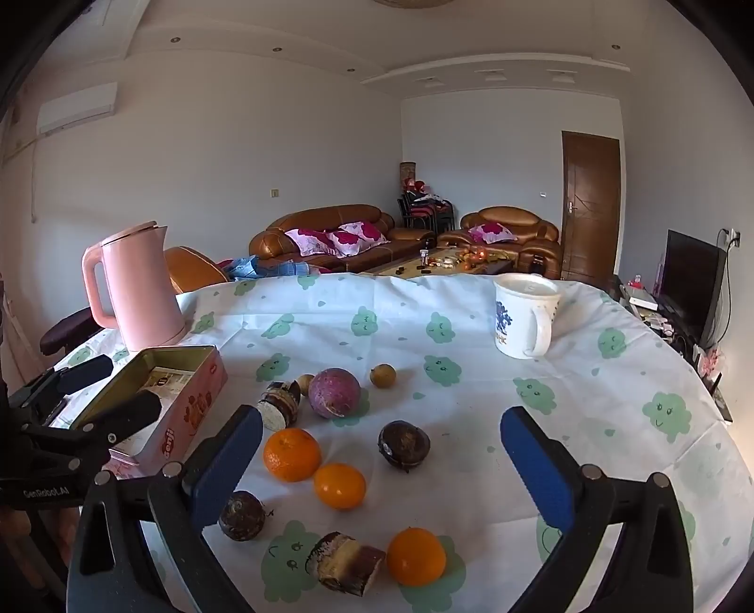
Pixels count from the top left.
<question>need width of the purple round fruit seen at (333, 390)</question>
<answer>5.0 cm</answer>
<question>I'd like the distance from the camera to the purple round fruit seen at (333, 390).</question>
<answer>25.9 cm</answer>
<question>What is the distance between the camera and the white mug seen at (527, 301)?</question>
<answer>31.7 cm</answer>
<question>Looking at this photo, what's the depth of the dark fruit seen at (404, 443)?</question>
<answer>21.6 cm</answer>
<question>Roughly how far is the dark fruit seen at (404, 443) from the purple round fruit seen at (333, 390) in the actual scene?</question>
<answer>8.3 cm</answer>
